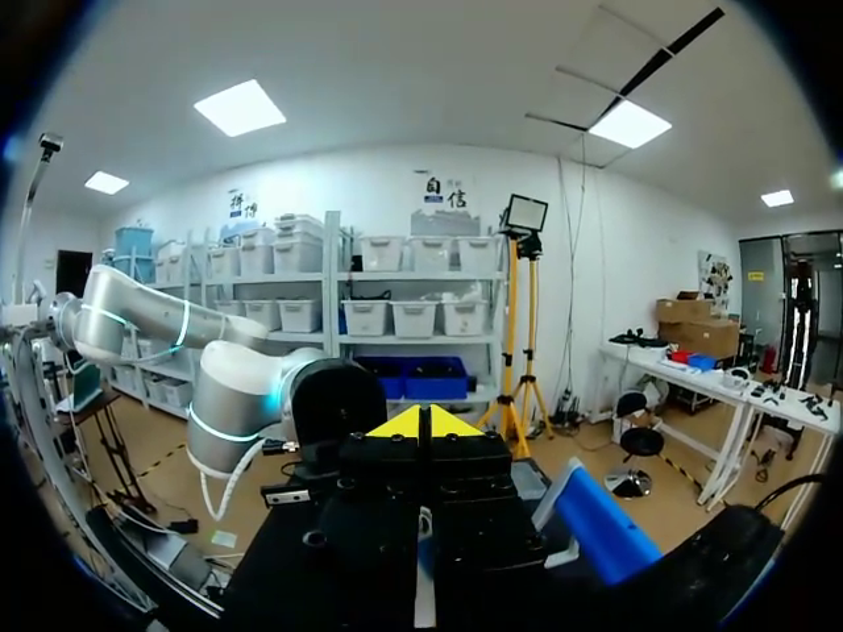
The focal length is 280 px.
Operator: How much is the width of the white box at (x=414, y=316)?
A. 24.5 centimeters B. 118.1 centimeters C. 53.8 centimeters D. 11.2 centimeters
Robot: A
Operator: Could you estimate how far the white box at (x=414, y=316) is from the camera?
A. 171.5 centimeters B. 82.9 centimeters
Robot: A
